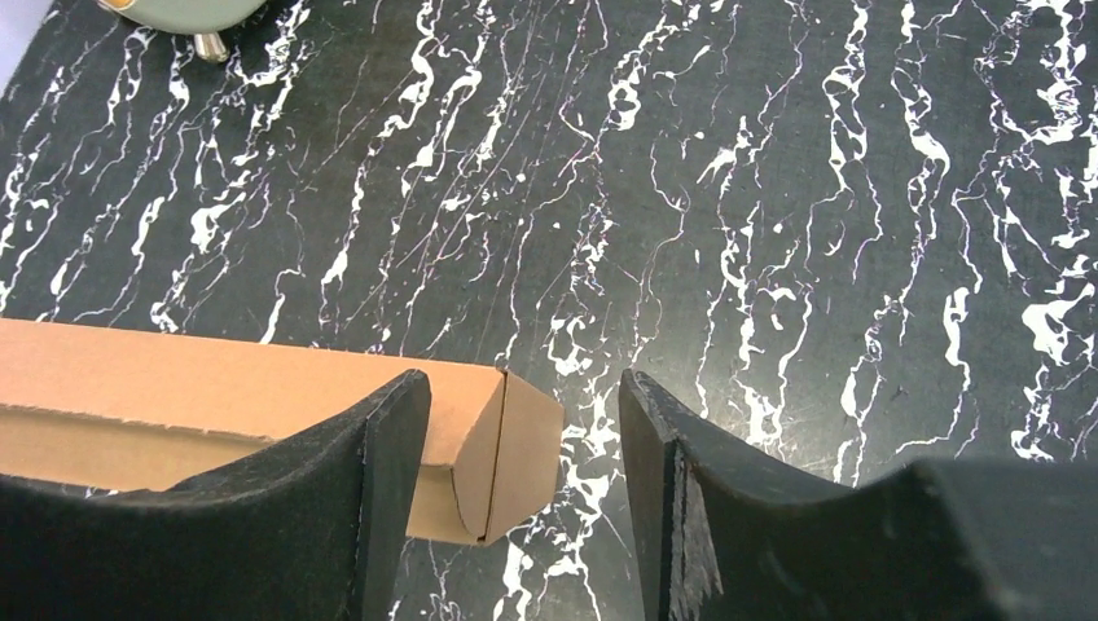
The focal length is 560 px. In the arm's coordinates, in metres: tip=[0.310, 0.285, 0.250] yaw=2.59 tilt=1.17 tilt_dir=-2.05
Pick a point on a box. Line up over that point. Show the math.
Box: at (135, 408)
Spot straight below the gripper: (592, 444)
Offset right in the picture ≈ -0.142 m
Offset up in the picture ≈ 0.000 m
Picture right, in the arm's axes = (cos(yaw), sin(yaw)) = (cos(2.59), sin(2.59)) = (-0.852, 0.524)
Picture up, in the arm's axes = (-sin(yaw), cos(yaw)) = (-0.524, -0.852)
Move = offset right × picture right + offset up × picture up = -0.142 × (-0.852, 0.524) + 0.000 × (-0.524, -0.852) = (0.121, -0.074) m
Goal = tip + move = (0.310, 0.285) + (0.121, -0.074) = (0.431, 0.211) m
Length of the move = √(0.121² + (-0.074)²) = 0.142 m
Lined up before moving (within 0.02 m)? 0.142 ≥ 0.02, so no
